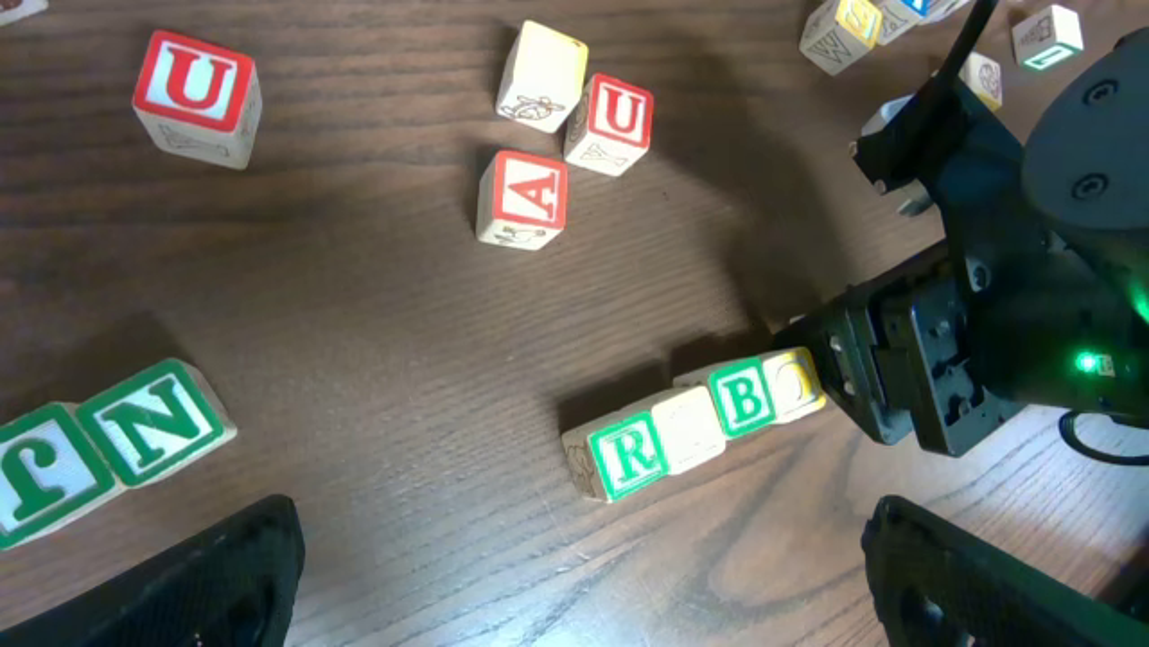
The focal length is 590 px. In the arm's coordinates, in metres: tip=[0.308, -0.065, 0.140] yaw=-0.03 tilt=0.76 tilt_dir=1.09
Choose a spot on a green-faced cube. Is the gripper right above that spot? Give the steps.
Green-faced cube: pixel (153, 423)
Where the gripper would land: (429, 483)
Gap right in the image ≈ -0.088 m
Gap up in the image ≈ 0.020 m
Image right, in the arm's axes = (cos(yaw), sin(yaw)) = (cos(-0.03), sin(-0.03)) = (1.000, -0.030)
Image up, in the arm's axes = (-sin(yaw), cos(yaw)) = (0.030, 1.000)
Move = gap right × image right + gap up × image up = -0.088 × (1.000, -0.030) + 0.020 × (0.030, 1.000) = (-0.087, 0.023) m
New position = tip + move = (0.308, -0.065) + (-0.087, 0.023) = (0.221, -0.042) m
Length of the move = √((-0.087)² + 0.023²) = 0.090 m
Lined up (within 0.02 m)? 0.090 ≥ 0.02, so no
